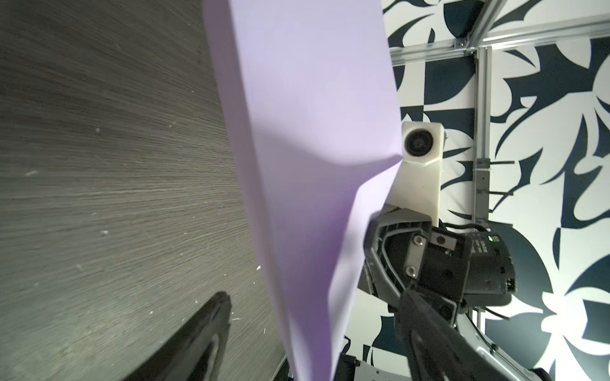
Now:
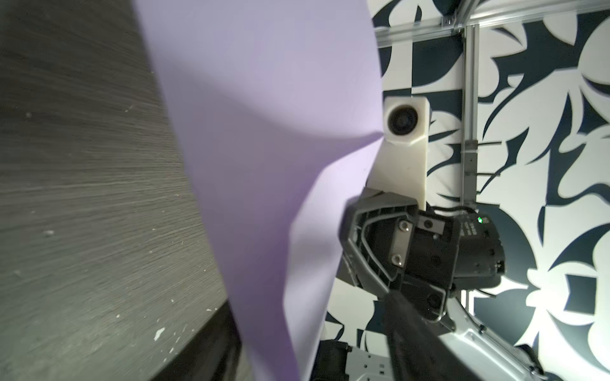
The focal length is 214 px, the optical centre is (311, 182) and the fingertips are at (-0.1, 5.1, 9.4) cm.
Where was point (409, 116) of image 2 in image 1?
[425, 139]
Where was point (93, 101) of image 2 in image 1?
[146, 118]
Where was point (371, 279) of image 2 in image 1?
[387, 287]
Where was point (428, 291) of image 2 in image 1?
[440, 303]
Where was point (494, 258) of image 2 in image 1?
[504, 276]
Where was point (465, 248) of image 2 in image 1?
[476, 265]
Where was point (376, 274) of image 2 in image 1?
[393, 282]
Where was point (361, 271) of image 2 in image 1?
[379, 279]
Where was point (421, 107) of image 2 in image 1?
[436, 131]
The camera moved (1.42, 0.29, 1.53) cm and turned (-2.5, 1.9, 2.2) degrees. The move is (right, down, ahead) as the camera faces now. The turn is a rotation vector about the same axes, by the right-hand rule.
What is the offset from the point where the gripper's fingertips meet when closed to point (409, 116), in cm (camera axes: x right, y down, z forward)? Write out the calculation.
Match in image 1: (425, 139)
Lens distortion: small, but non-square pixels can throw off triangulation
Estimated depth ~ 16.0 cm
Right of the camera ~ 7.3 cm
Down from the camera ~ -4.6 cm
From the fingertips = (right, down, depth) - fingertips = (7.3, -4.6, 16.0) - (-0.1, 5.1, 9.4) = (7.4, -9.7, 6.6) cm
Between the fingers? no
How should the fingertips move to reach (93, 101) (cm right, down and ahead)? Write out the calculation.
Match in image 1: (146, 118)
Lens distortion: small
Corrected for the turn = (146, 118) rotated by (2.5, -1.9, -2.2) degrees = (129, 113)
Parallax in x = 129 - 93 = 36 px
Pixels from centre = 129 - 311 = -182 px
Depth = (focal length * move right - pixels from centre * move ahead) / parallax = (214 * 1.42 - (-182) * 1.53) / 36 = (303.88 - (-278.46)) / 36 = 582.34 / 36 = 16.2 cm
Right of the camera ~ -16.7 cm
Down from the camera ~ -5.7 cm
From the fingertips = (right, down, depth) - fingertips = (-16.7, -5.7, 16.2) - (-0.1, 5.1, 9.4) = (-16.6, -10.8, 6.8) cm
Between the fingers? no
